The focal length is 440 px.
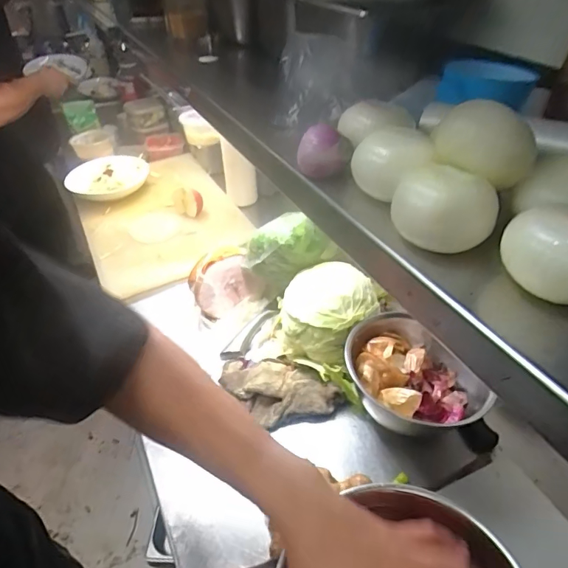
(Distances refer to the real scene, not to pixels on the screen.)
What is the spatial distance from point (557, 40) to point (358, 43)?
25.2 centimetres

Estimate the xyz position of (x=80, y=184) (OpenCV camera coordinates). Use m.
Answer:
(-0.535, -0.261, 1.160)

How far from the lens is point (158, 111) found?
5.053 feet

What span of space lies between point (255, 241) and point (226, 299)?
0.141 m

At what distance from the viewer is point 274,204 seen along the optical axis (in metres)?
1.194

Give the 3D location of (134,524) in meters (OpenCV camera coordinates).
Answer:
(-0.496, 0.797, 1.468)

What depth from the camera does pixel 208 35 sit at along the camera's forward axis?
2.821 ft

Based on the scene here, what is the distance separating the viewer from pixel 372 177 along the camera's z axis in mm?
333

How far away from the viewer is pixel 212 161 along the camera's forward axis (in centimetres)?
133.8

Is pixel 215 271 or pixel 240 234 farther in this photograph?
pixel 240 234

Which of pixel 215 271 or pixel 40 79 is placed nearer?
pixel 215 271

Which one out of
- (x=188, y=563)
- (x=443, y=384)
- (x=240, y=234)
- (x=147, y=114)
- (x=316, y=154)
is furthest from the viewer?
(x=147, y=114)

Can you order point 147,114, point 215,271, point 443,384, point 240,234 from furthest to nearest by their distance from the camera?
point 147,114, point 240,234, point 215,271, point 443,384

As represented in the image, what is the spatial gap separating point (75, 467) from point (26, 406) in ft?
4.837

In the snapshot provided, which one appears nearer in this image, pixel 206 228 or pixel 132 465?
pixel 206 228

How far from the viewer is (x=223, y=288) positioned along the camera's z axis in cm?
82.5

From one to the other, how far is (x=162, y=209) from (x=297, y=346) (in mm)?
608

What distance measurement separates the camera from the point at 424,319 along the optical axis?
0.918 feet

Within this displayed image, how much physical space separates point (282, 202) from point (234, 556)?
0.849 m

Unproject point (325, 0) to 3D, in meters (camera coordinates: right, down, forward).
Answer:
(0.047, -0.318, 0.497)

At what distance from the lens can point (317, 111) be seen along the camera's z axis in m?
0.499

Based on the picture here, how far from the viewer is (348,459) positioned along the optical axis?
62.4 cm

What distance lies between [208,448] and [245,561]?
0.238m
